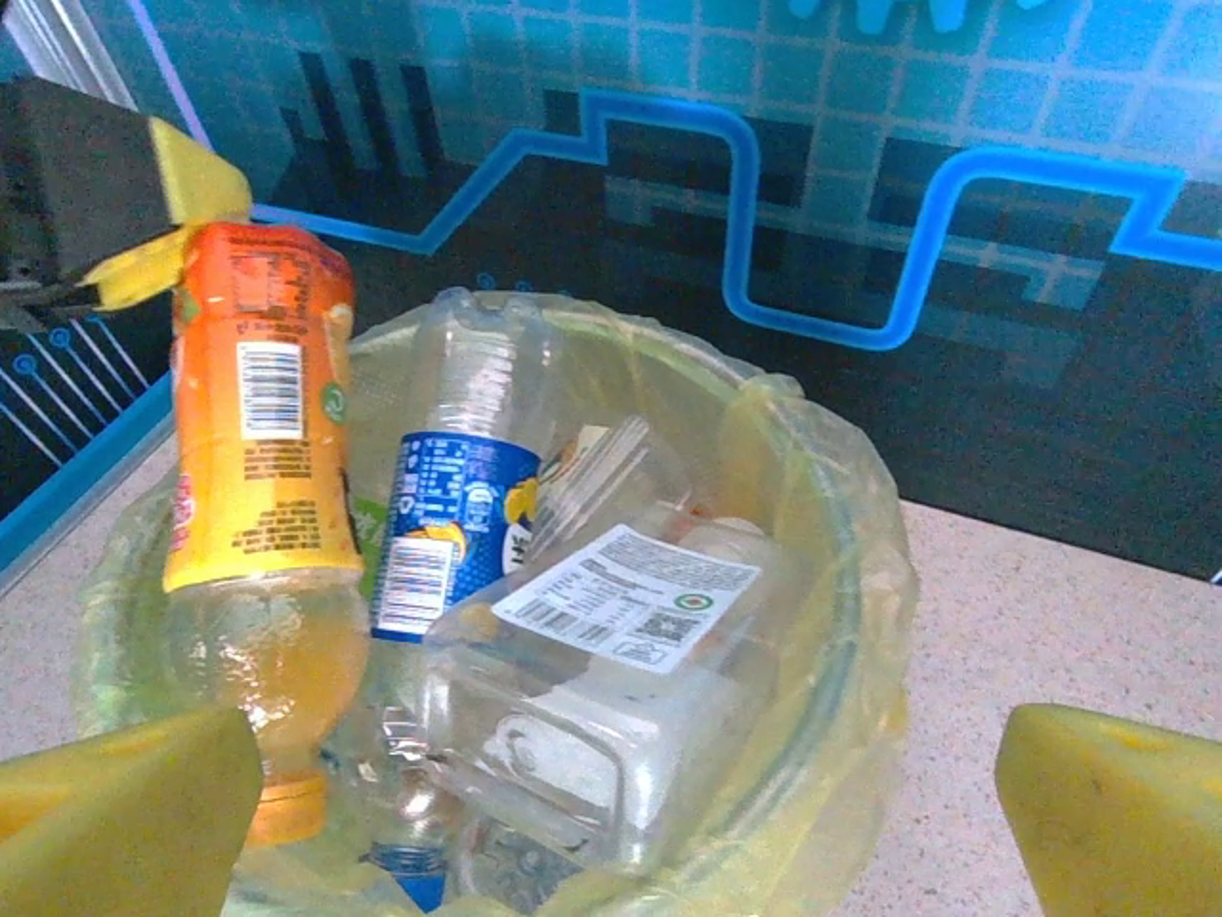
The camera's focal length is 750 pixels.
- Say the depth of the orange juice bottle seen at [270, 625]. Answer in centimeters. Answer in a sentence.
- From where the picture was taken, the orange juice bottle seen at [270, 625] is about 22.6 cm away.
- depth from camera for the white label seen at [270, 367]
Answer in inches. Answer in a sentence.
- From the viewpoint of this photo, the white label seen at [270, 367] is 9.7 in away.
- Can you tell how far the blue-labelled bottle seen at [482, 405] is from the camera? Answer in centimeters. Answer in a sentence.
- The blue-labelled bottle seen at [482, 405] has a depth from the camera of 28.2 cm.
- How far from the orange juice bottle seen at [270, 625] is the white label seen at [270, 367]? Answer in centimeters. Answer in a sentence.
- The white label seen at [270, 367] and the orange juice bottle seen at [270, 625] sit about 8.4 cm from each other.
